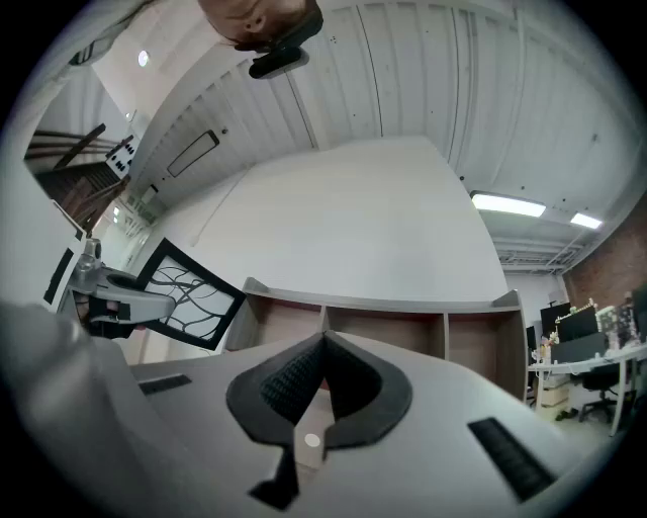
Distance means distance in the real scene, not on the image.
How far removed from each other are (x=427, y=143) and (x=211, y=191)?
258.6 cm

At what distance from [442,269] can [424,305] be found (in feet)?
0.546

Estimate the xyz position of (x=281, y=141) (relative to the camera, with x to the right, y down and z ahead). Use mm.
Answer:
(-495, -1353, 1482)

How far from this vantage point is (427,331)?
397 millimetres

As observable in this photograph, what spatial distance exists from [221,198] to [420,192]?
1.803 meters

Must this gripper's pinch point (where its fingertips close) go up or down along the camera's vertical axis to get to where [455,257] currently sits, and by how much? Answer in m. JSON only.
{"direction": "up", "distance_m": 0.055}

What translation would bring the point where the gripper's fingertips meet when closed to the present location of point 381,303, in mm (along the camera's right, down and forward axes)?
(206, 104, 394)

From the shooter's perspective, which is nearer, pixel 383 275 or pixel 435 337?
pixel 435 337

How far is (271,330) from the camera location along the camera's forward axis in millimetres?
538

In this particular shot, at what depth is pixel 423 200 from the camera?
0.701 m

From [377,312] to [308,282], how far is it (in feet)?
1.049

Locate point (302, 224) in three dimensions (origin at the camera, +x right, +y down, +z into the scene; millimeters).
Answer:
(-119, -186, 823)

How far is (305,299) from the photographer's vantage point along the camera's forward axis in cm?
42.8

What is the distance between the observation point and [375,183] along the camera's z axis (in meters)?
0.866

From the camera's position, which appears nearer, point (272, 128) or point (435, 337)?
point (435, 337)

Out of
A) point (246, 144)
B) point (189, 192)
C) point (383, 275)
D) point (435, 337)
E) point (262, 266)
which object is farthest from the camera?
point (189, 192)

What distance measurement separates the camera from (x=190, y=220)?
4.705ft

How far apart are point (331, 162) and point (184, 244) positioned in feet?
5.093

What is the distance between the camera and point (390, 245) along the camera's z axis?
0.615 m

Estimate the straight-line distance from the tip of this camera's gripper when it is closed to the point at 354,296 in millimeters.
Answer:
460

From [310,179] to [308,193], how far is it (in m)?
0.194

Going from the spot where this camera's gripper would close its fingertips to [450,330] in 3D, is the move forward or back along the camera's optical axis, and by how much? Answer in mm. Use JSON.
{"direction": "forward", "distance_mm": 253}

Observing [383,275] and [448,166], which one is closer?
[383,275]

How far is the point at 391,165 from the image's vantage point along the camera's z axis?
0.944 meters

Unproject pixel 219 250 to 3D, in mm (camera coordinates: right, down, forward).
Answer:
(-707, -51, 917)

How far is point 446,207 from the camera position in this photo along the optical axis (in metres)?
0.641

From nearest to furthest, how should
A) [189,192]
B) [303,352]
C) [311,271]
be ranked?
[303,352] < [311,271] < [189,192]
